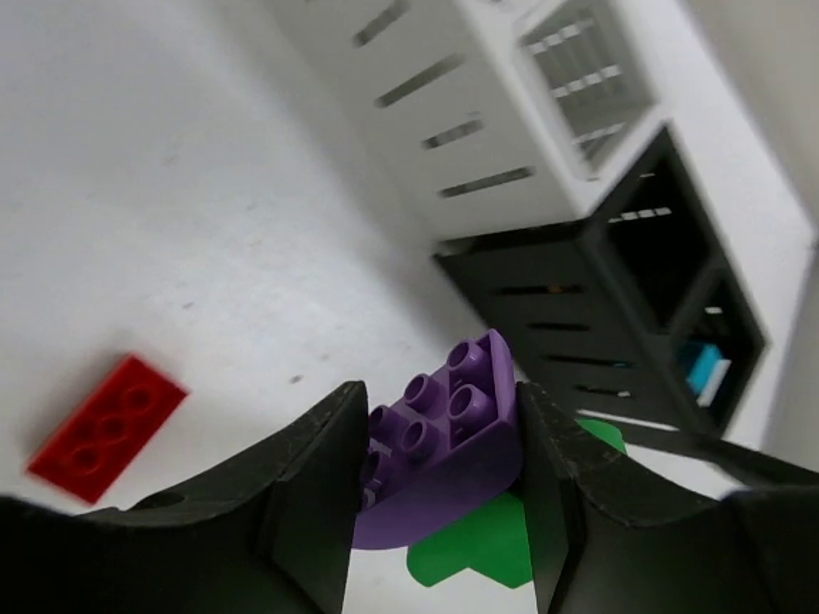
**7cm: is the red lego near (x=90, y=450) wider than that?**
No.

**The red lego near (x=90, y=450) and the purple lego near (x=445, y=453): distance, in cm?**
That's roughly 20.0cm.

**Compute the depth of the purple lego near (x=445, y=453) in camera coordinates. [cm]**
I'd estimate 12.9cm.

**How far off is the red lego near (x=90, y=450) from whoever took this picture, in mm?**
The red lego near (x=90, y=450) sits about 245mm away.

